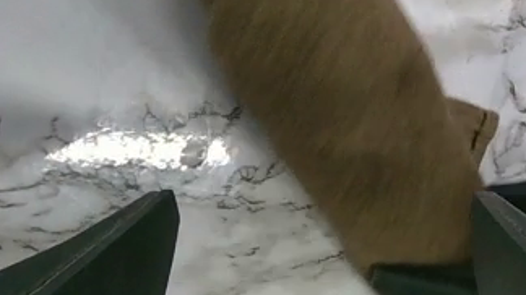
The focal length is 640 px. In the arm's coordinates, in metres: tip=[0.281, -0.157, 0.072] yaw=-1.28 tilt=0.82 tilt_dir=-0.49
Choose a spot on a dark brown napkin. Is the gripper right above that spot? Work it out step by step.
Dark brown napkin: pixel (317, 47)
Where the gripper would land: (210, 140)
Error right in the picture ≈ 0.019 m
Error up in the picture ≈ 0.031 m
Picture right, in the arm's axes = (cos(yaw), sin(yaw)) = (cos(-1.28), sin(-1.28)) = (0.287, -0.958)
Picture up, in the arm's axes = (-sin(yaw), cos(yaw)) = (0.958, 0.287)
Move = error right × picture right + error up × picture up = 0.019 × (0.287, -0.958) + 0.031 × (0.958, 0.287) = (0.035, -0.009) m
New position = tip + move = (0.281, -0.157) + (0.035, -0.009) = (0.316, -0.166) m
Distance to move = √(0.035² + (-0.009)²) = 0.036 m
Lined up (within 0.02 m)? 0.036 ≥ 0.02, so no
